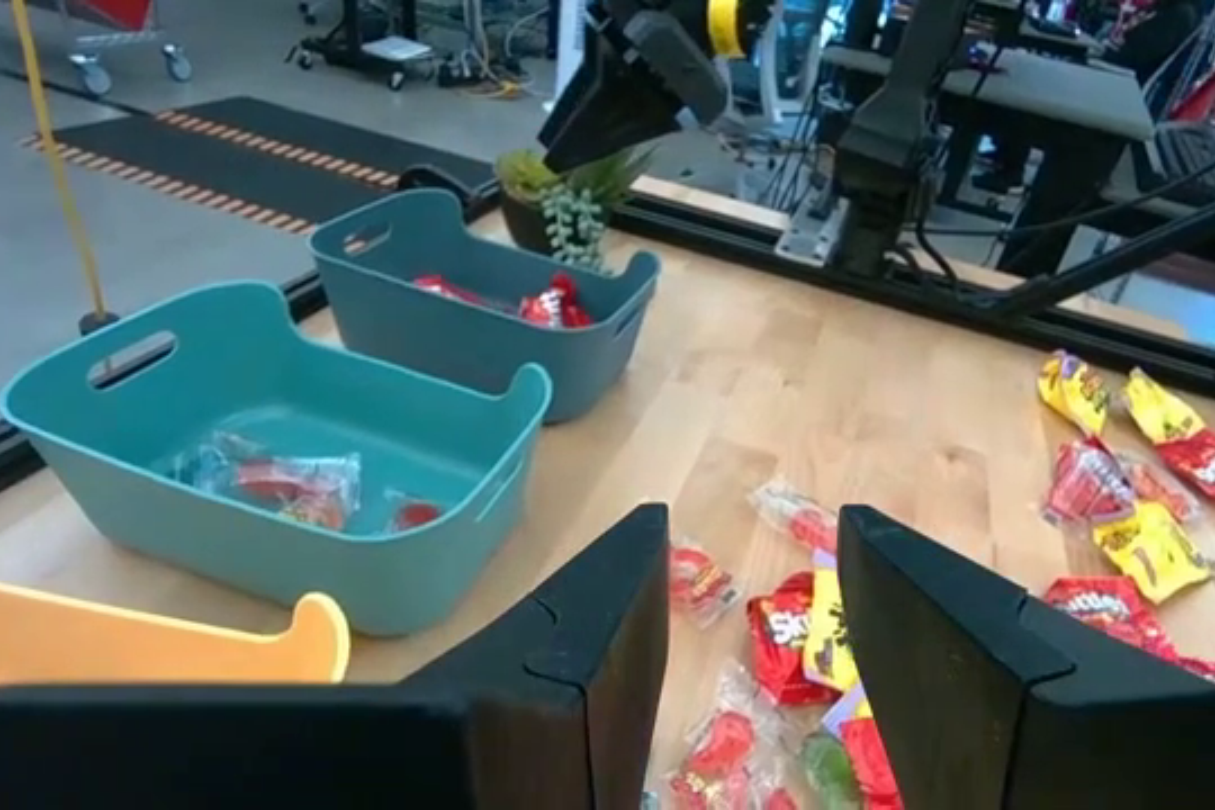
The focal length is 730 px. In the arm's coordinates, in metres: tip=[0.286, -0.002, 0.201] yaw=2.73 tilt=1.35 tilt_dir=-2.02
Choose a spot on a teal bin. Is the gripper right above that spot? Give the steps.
Teal bin: at (239, 379)
Going straight down, the gripper lands: below the image
Error right in the image ≈ -0.241 m
Error up in the image ≈ 0.266 m
Image right, in the arm's axes = (cos(yaw), sin(yaw)) = (cos(2.73), sin(2.73)) = (-0.916, 0.400)
Image up, in the arm's axes = (-sin(yaw), cos(yaw)) = (-0.400, -0.916)
Move = error right · image right + error up · image up = -0.241 · (-0.916, 0.400) + 0.266 · (-0.400, -0.916) = (0.114, -0.340) m
Target = tip + move = (0.286, -0.002) + (0.114, -0.340) = (0.400, -0.342) m
Distance to move = √(0.114² + (-0.340)²) = 0.359 m
Lined up (within 0.02 m)? 0.359 ≥ 0.02, so no
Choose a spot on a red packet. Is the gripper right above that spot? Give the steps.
Red packet: at (779, 610)
Going straight down, the gripper lands: below the image
Error right in the image ≈ 0.061 m
Error up in the image ≈ 0.162 m
Image right, in the arm's axes = (cos(yaw), sin(yaw)) = (cos(2.73), sin(2.73)) = (-0.916, 0.400)
Image up, in the arm's axes = (-sin(yaw), cos(yaw)) = (-0.400, -0.916)
Move = error right · image right + error up · image up = 0.061 · (-0.916, 0.400) + 0.162 · (-0.400, -0.916) = (-0.121, -0.124) m
Target = tip + move = (0.286, -0.002) + (-0.121, -0.124) = (0.165, -0.126) m
Distance to move = √((-0.121)² + (-0.124)²) = 0.173 m
Lined up (within 0.02 m)? 0.173 ≥ 0.02, so no
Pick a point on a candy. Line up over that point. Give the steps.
Candy: at (831, 671)
Going straight down, the gripper lands: below the image
Error right in the image ≈ 0.084 m
Error up in the image ≈ 0.133 m
Image right, in the arm's axes = (cos(yaw), sin(yaw)) = (cos(2.73), sin(2.73)) = (-0.916, 0.400)
Image up, in the arm's axes = (-sin(yaw), cos(yaw)) = (-0.400, -0.916)
Move = error right · image right + error up · image up = 0.084 · (-0.916, 0.400) + 0.133 · (-0.400, -0.916) = (-0.130, -0.088) m
Target = tip + move = (0.286, -0.002) + (-0.130, -0.088) = (0.156, -0.090) m
Distance to move = √((-0.130)² + (-0.088)²) = 0.157 m
Lined up already (within 0.02 m)? 0.157 ≥ 0.02, so no
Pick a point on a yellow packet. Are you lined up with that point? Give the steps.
Yellow packet: at (1146, 543)
Going straight down, the gripper lands: below the image
Error right in the image ≈ 0.300 m
Error up in the image ≈ 0.250 m
Image right, in the arm's axes = (cos(yaw), sin(yaw)) = (cos(2.73), sin(2.73)) = (-0.916, 0.400)
Image up, in the arm's axes = (-sin(yaw), cos(yaw)) = (-0.400, -0.916)
Move = error right · image right + error up · image up = 0.300 · (-0.916, 0.400) + 0.250 · (-0.400, -0.916) = (-0.375, -0.109) m
Target = tip + move = (0.286, -0.002) + (-0.375, -0.109) = (-0.089, -0.111) m
Distance to move = √((-0.375)² + (-0.109)²) = 0.391 m
Lined up (within 0.02 m)? 0.391 ≥ 0.02, so no
